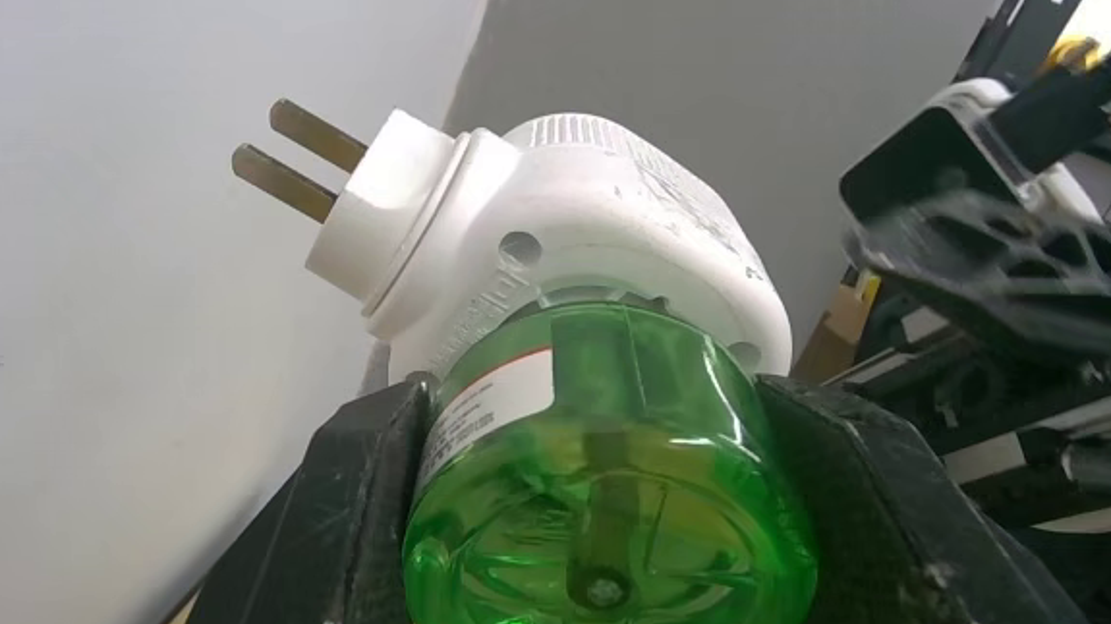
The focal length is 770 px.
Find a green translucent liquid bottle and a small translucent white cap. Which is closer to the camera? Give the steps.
Green translucent liquid bottle: pixel (609, 543), depth: about 7.9 cm
Small translucent white cap: pixel (360, 248), depth: about 10.4 cm
Compare the depths: 7.9 < 10.4
Closer: green translucent liquid bottle
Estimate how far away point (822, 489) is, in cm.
7.8
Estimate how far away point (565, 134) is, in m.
0.11
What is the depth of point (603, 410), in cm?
7.4
